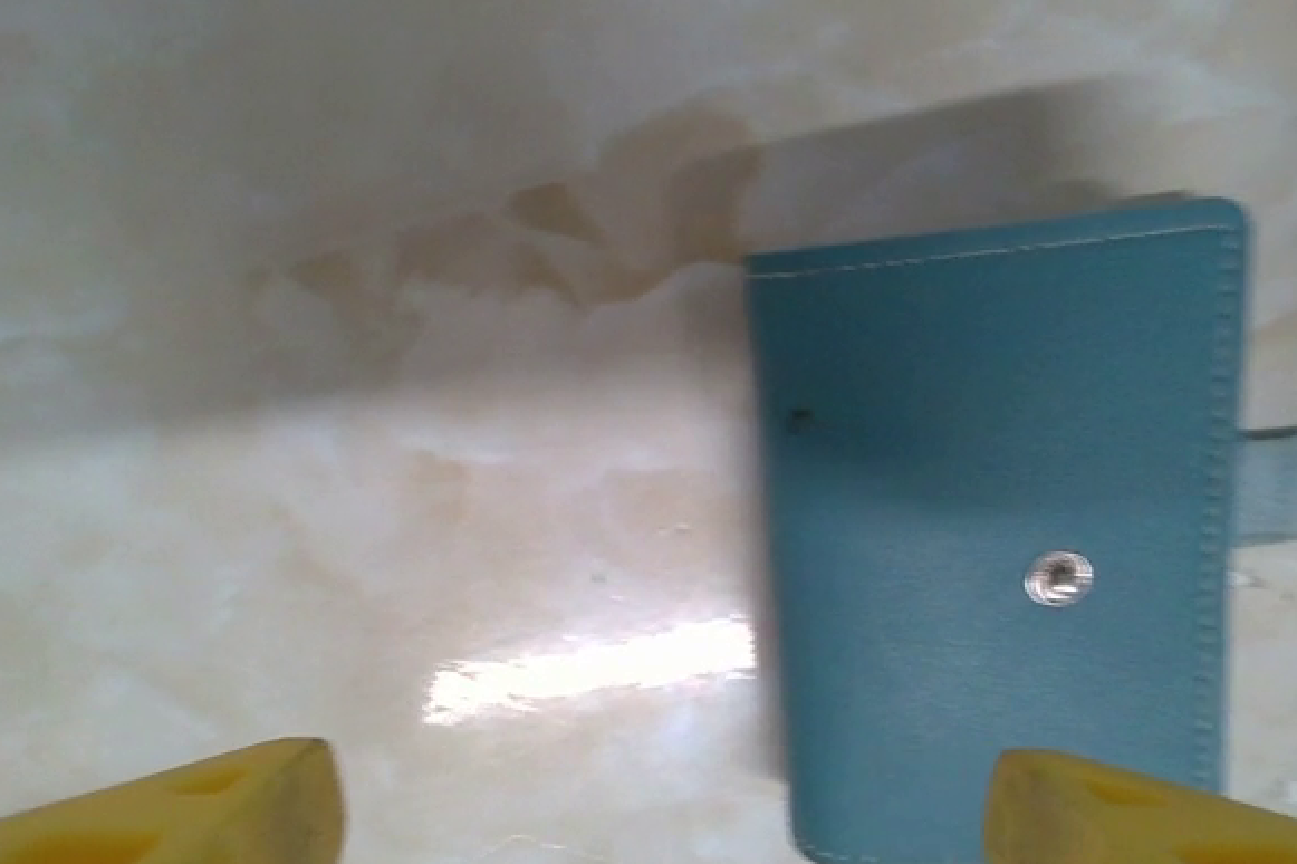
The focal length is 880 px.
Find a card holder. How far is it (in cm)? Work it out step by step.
Pixel: (996, 414)
Opposite edges: (771, 560), (1230, 521)
Size in pixels = √((1230 - 771)² + (560 - 521)²) = 461 px
Real size ≈ 7.2 cm
Depth = focal length · real size / size in pixels = 880 · 7.2 / 461 = 13.7 cm
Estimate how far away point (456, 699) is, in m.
0.161
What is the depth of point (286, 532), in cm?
15.0
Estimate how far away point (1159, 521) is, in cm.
13.6
